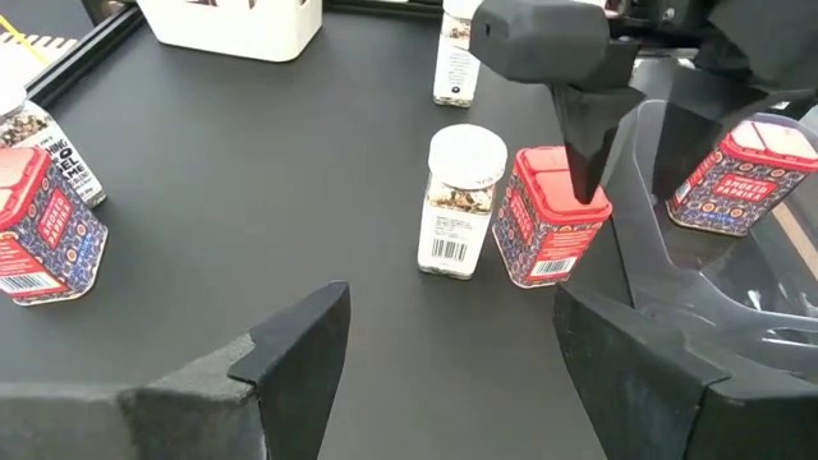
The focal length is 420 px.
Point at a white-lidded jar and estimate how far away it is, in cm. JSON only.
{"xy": [462, 198], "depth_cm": 24.5}
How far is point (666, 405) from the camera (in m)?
0.065
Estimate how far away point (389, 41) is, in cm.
53.1
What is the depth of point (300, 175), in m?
0.369
